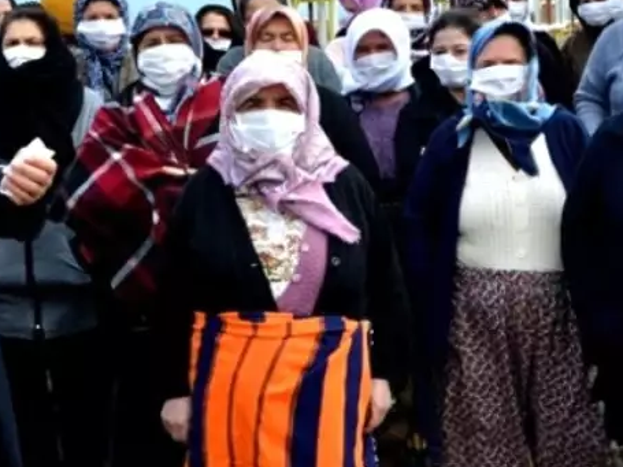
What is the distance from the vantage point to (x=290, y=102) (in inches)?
130

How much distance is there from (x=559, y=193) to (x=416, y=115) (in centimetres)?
95

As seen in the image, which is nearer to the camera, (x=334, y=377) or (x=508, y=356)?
(x=334, y=377)

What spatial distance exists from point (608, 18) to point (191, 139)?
12.9 ft

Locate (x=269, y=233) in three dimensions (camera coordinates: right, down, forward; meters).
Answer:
(-0.12, 0.00, 3.28)

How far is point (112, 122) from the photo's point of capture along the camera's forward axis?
3.87 meters

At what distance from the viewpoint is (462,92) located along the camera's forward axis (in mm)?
4535

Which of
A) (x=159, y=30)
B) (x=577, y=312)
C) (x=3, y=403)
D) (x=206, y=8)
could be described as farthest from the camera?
(x=206, y=8)

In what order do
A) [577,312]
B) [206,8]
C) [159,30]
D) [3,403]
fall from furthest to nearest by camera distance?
1. [206,8]
2. [159,30]
3. [577,312]
4. [3,403]

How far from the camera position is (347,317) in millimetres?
3354

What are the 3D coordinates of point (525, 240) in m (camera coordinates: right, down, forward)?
(0.71, 0.02, 3.86)

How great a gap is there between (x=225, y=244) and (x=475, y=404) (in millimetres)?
1266

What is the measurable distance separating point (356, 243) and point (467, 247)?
2.34 feet

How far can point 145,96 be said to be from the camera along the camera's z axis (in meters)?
4.22

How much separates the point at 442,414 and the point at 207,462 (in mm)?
1122

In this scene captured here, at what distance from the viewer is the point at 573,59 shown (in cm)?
669

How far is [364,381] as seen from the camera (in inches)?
133

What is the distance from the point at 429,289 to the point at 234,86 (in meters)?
1.14

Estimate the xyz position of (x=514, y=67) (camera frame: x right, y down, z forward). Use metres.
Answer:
(0.67, -0.56, 3.85)

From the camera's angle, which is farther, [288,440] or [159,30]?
[159,30]

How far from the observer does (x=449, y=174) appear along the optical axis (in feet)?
12.8

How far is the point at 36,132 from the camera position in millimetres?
4305
